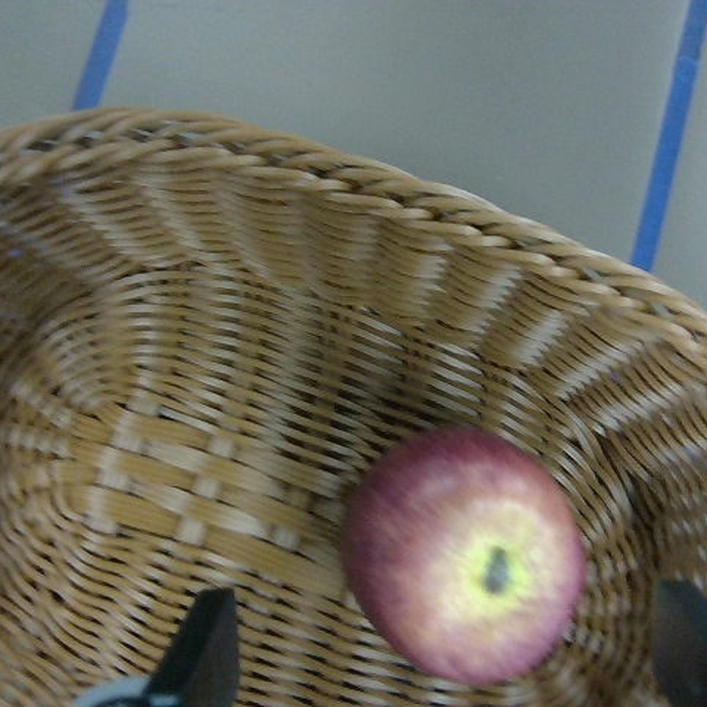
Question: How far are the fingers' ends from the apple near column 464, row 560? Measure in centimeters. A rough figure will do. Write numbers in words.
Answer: Five centimetres

